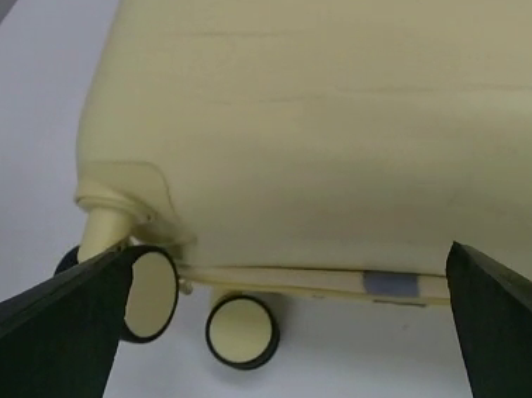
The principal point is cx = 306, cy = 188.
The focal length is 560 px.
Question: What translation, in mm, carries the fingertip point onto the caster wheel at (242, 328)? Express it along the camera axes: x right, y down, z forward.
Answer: [-43, 86, 269]

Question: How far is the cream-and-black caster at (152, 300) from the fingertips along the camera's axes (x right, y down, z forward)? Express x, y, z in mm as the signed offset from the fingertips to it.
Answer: [-81, 44, 162]

